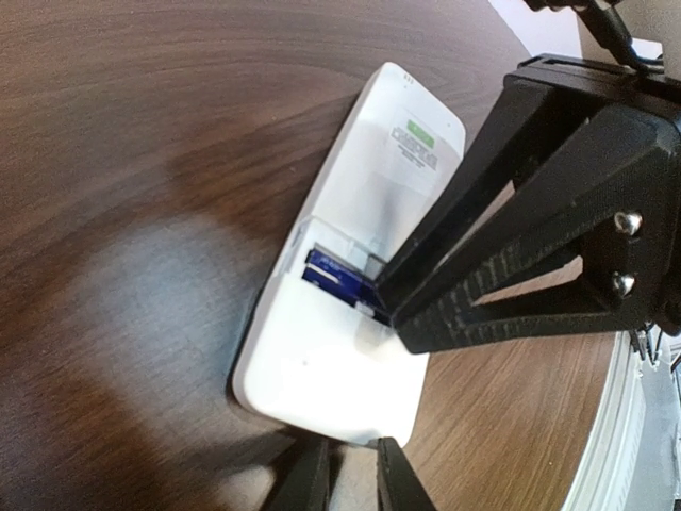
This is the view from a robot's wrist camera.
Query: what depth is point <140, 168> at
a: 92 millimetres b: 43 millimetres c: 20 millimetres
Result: a
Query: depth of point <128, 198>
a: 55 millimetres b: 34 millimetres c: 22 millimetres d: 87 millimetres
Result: d
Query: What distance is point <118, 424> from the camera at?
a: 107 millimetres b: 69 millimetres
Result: b
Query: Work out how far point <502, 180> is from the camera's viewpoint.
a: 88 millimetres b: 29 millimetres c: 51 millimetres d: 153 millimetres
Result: a
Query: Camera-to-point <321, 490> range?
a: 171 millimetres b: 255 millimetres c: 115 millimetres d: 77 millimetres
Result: d
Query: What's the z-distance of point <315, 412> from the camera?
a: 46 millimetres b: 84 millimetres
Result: b
